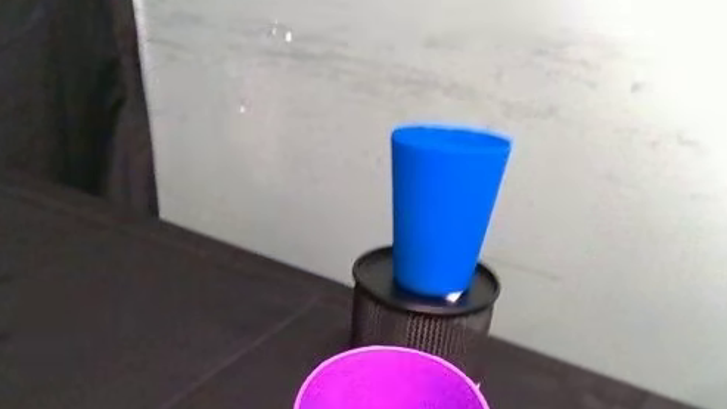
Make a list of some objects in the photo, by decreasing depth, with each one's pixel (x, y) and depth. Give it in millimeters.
1. black mesh container: [456, 331], 303 mm
2. blue cup: [447, 180], 282 mm

